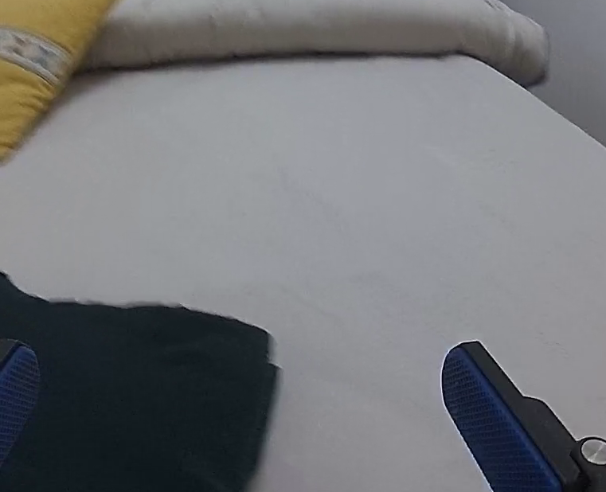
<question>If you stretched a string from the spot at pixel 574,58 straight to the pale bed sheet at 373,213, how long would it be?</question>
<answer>It comes to 1.520 m.</answer>
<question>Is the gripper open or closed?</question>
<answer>The gripper is open.</answer>
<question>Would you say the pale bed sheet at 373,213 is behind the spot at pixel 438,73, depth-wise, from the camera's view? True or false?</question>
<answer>false</answer>
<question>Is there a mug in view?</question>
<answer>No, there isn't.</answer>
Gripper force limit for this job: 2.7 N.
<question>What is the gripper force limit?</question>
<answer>The gripper force limit is 2.7 N.</answer>
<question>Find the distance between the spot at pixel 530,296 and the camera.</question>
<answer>The camera is 0.460 m from the spot at pixel 530,296.</answer>
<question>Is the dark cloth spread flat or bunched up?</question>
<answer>The dark cloth is lying mostly flat.</answer>
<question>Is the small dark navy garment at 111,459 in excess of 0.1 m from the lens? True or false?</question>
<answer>true</answer>
